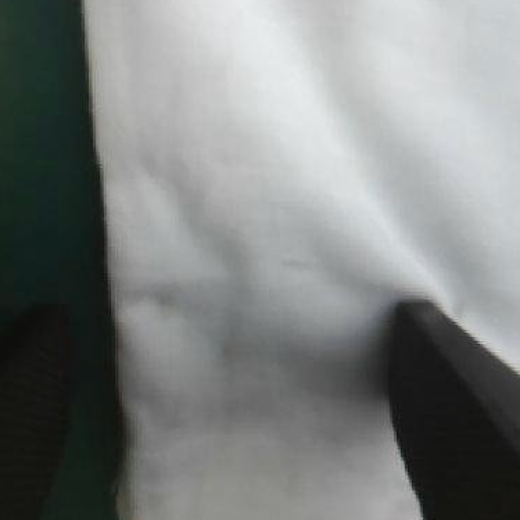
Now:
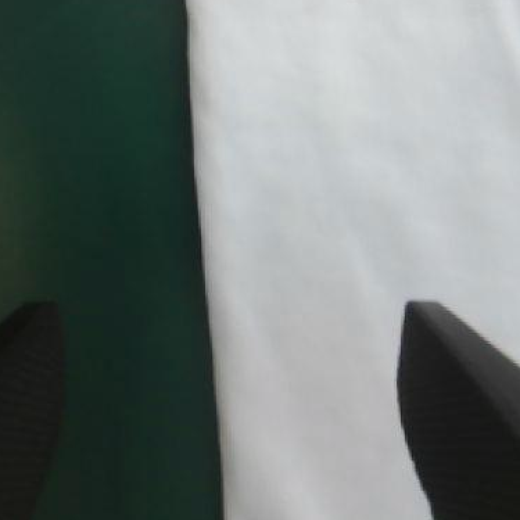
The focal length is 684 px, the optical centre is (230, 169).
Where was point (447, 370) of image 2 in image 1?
on the gripper
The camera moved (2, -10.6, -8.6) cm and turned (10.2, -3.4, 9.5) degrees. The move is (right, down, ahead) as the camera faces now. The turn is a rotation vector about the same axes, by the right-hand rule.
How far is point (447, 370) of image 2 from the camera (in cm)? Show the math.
Same point in image 1: it moves with the camera, so can't triangulate
Estimated depth ~ 9.7 cm
